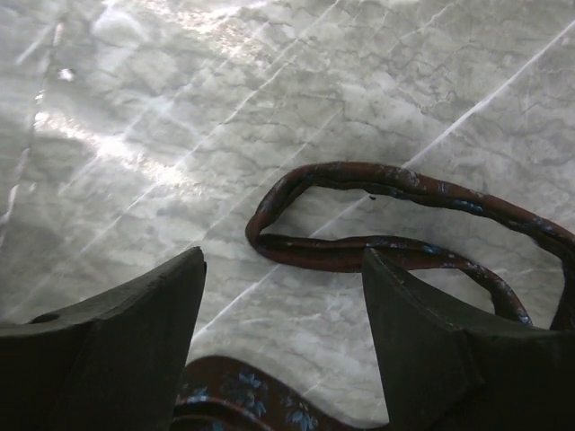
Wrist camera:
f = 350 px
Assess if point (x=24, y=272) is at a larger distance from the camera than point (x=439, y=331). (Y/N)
Y
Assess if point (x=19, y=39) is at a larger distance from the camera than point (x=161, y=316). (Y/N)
Y
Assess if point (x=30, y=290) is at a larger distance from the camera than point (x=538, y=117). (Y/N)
Y
